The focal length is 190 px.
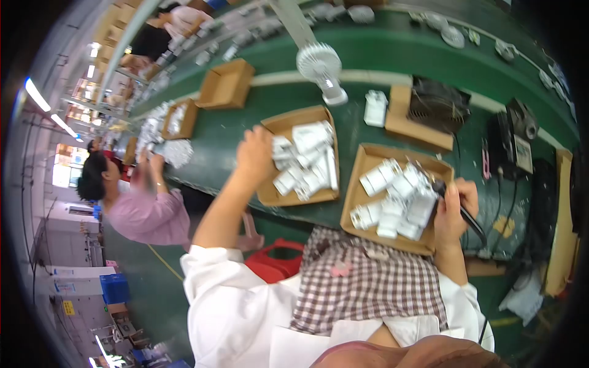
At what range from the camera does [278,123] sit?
0.465 m

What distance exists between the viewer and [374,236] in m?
0.378

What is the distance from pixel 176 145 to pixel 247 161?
59.3 cm

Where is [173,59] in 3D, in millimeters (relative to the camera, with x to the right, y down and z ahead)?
(-1253, -1311, 1246)

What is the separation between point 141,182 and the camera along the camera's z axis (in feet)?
2.250

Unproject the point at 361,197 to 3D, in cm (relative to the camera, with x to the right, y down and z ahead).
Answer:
(14.6, 1.8, 41.4)

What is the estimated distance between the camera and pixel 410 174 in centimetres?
35.6

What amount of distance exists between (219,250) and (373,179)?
355 mm

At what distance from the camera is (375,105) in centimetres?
41.9

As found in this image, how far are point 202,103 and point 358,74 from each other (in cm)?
55.8

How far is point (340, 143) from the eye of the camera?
0.454 m

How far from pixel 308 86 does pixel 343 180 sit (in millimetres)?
371

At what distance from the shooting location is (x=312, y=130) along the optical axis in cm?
45.0

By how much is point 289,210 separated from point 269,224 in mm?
898

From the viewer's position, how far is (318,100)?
598mm

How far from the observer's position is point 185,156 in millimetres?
701

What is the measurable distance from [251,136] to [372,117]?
294 mm

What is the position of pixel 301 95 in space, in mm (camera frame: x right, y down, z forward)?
(11, -318, 587)
